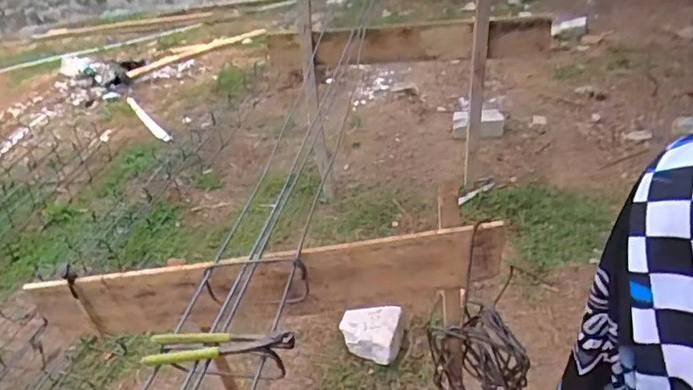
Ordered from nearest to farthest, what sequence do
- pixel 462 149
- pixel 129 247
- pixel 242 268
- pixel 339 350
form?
pixel 242 268, pixel 339 350, pixel 129 247, pixel 462 149

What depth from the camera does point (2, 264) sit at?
2488mm

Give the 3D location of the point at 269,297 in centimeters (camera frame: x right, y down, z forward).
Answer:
(-15.1, 20.2, 107.2)

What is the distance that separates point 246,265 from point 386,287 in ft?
0.895

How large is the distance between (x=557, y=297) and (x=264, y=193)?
4.842ft

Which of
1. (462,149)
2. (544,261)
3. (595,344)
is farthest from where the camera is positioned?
(462,149)

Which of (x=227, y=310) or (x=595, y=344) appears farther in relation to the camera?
(x=227, y=310)

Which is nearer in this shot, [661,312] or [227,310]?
[661,312]

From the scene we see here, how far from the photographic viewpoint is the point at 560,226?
7.576 feet

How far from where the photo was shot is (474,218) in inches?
95.12

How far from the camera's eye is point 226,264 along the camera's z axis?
3.317 feet

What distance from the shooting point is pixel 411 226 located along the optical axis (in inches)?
97.79

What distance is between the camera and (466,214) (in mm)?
2452

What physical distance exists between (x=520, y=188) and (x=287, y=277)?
6.054 ft

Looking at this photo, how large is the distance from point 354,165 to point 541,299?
4.345 ft

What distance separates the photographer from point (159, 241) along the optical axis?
8.322 feet

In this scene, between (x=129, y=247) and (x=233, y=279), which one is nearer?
(x=233, y=279)

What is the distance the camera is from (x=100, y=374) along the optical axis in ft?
6.219

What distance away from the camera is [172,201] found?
2743 mm

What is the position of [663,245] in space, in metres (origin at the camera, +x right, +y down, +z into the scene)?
(0.125, 0.020, 0.217)

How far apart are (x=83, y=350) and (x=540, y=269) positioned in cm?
170.9

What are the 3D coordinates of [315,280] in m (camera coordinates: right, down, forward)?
(-0.059, 0.159, 1.023)

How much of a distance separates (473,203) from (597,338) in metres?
2.273
